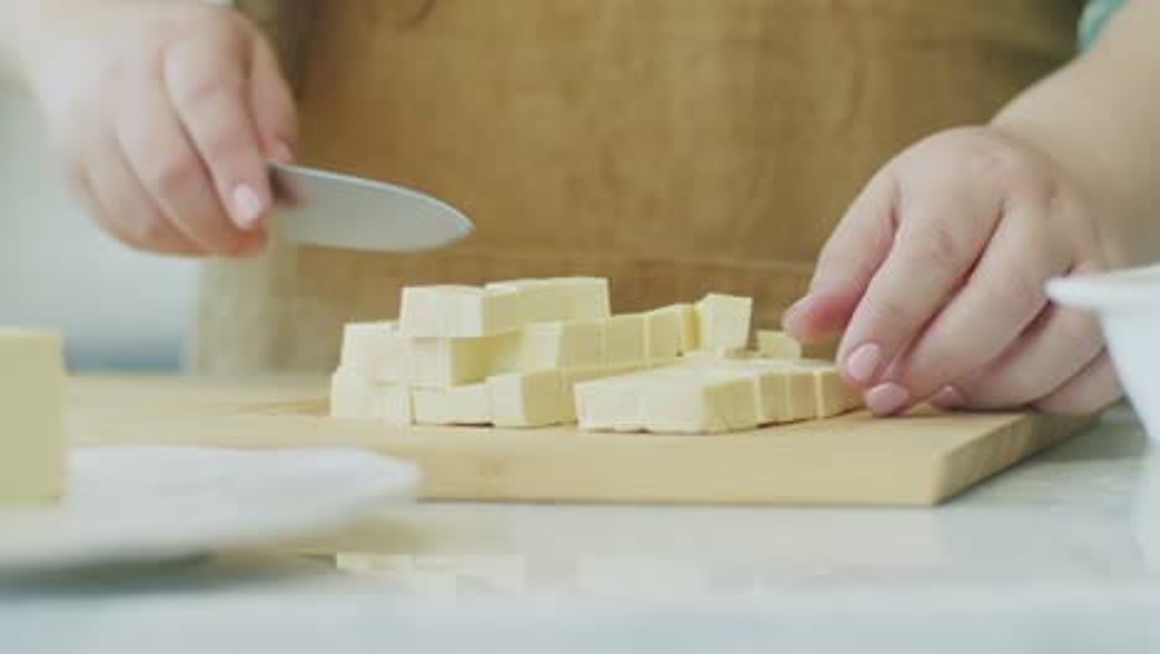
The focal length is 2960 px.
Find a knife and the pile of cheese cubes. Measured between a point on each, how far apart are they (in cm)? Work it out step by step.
Knife: pixel (360, 214), depth ≈ 104.3 cm
Pile of cheese cubes: pixel (573, 362), depth ≈ 98.5 cm
Offset in the image plane ≈ 9.1 cm
Depth offset = 104.3 − 98.5 = 5.8 cm
Distance = √(offset in the image plane² + depth offset²) = √(9.1² + 5.8²) = 10.8 cm
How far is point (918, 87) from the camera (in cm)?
135.6
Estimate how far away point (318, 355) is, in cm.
134.0
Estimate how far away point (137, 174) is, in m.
1.10
